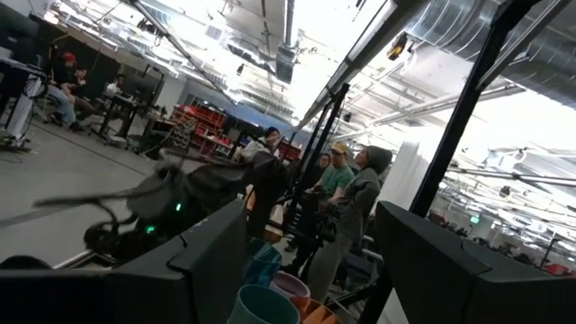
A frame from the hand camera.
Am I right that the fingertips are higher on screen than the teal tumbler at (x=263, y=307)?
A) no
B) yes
B
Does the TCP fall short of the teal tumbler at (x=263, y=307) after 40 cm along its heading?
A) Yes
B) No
B
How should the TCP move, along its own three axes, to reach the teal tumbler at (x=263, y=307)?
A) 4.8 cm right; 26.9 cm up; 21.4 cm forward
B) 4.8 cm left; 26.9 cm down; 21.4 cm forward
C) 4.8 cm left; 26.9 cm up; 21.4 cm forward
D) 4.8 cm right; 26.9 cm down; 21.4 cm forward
B
